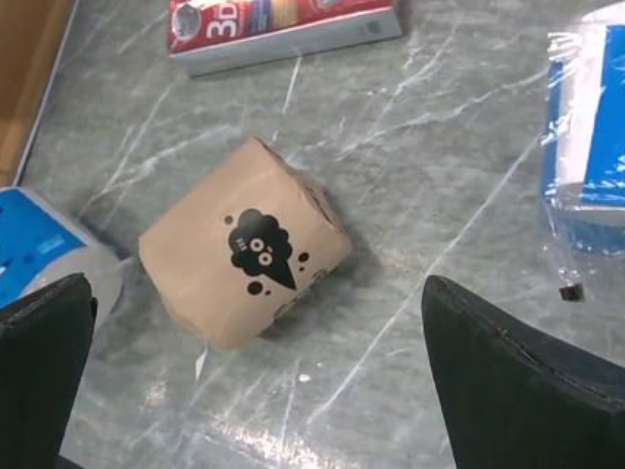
Looking at this photo, what's the depth of the spot at <80, 219> in metres?
Answer:
0.525 meters
How far off is the spot at <263, 393> from whoever took this picture in metres?
Answer:
0.438 meters
Work out how far the spot at <358, 75> is from the camera's viewpoint. Give it in metres.
Answer:
0.469 meters
Please report the distance between the lens and the spot at <388, 353>. Give it in metres.
Answer:
0.416 meters
what depth is the spot at <271, 141> at
Give it in metres.
Answer:
0.480 meters
distance from camera to the spot at <340, 43> in metres?
Answer:
0.467 meters
Please tell me the depth of the spot at <262, 382> as seen from the camera. Give it in metres.
Answer:
0.440 meters
